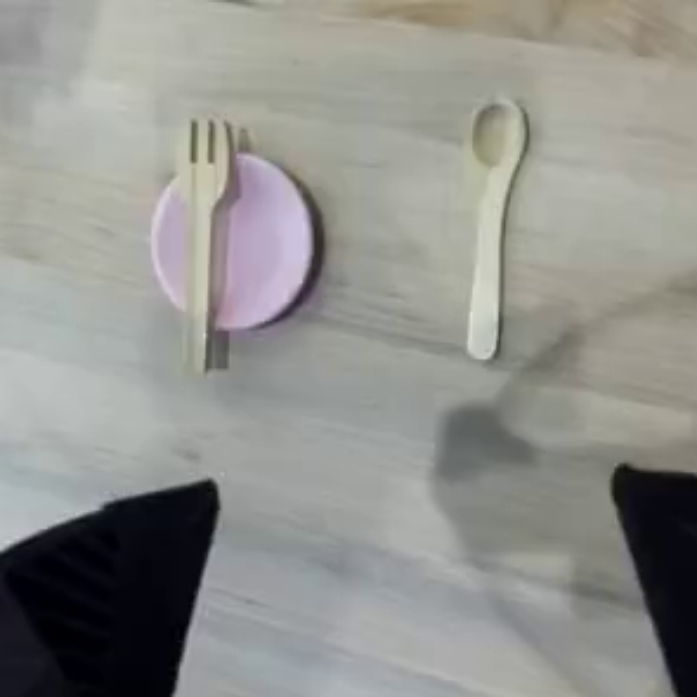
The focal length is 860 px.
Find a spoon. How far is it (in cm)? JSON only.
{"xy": [499, 126], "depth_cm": 36.5}
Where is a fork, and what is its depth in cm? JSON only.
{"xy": [204, 154], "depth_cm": 40.1}
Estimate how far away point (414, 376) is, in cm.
38.8
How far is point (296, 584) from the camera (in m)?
0.413
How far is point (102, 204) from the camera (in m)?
0.418
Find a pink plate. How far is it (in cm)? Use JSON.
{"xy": [268, 220], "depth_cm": 39.1}
